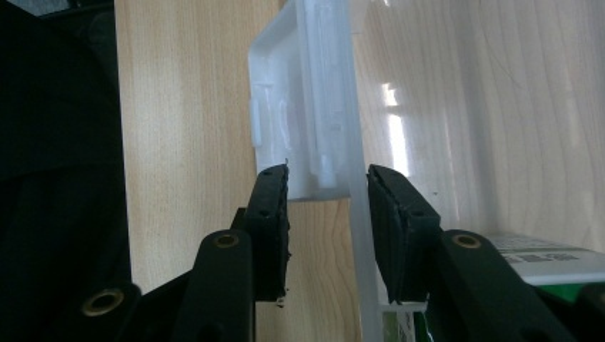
farther from viewpoint pixel 69,124 vs pixel 243,166: pixel 69,124
depth to pixel 405,43 (inches): 7.0
farther one between pixel 398,100 and pixel 99,56: pixel 99,56
pixel 398,100 / pixel 243,166 distance (inches): 3.8
measured depth of pixel 507,96 (inches): 6.7
